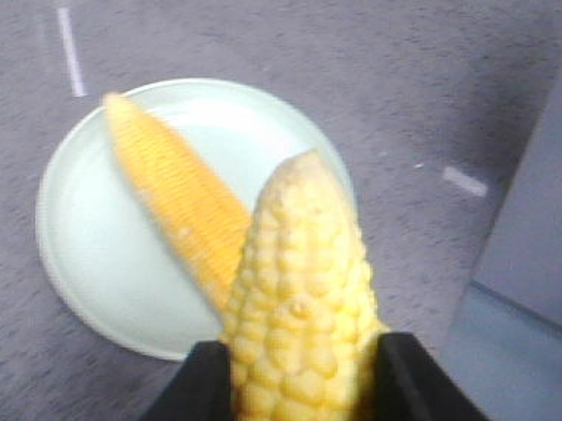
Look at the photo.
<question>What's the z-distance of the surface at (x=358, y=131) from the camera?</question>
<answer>50.5 cm</answer>
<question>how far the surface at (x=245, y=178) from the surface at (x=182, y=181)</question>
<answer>5.7 cm</answer>
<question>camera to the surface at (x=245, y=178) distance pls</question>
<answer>46.1 cm</answer>
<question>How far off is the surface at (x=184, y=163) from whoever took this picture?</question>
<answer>42.1 cm</answer>
